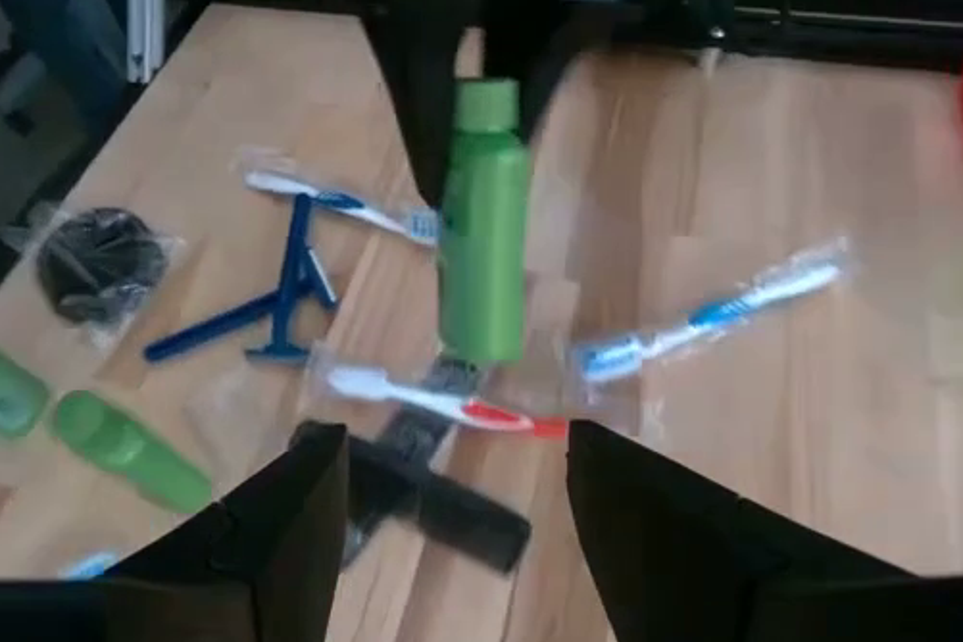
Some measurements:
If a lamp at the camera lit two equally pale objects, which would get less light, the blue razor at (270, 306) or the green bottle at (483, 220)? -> The blue razor.
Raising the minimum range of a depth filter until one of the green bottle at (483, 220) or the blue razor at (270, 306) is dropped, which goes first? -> The green bottle.
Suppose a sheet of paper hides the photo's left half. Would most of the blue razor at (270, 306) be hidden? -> Yes.
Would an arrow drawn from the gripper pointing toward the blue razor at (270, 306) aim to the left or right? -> Left.
